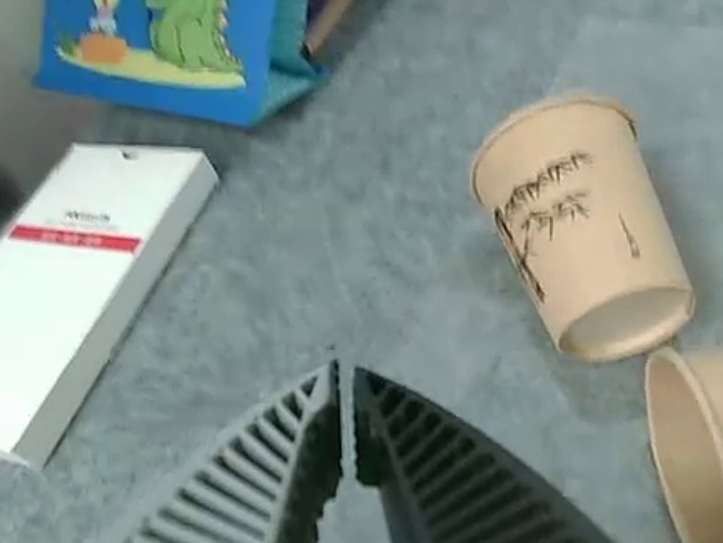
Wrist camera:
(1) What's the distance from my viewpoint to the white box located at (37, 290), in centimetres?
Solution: Around 39.5 centimetres.
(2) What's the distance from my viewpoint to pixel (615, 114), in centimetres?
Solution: Around 29.4 centimetres.
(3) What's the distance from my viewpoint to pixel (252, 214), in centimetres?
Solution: Around 41.6 centimetres.
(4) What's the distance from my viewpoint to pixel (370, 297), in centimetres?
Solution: Around 35.3 centimetres.
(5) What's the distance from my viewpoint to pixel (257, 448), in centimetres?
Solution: Around 10.7 centimetres.
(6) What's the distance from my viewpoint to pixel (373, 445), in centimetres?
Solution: Around 11.5 centimetres.
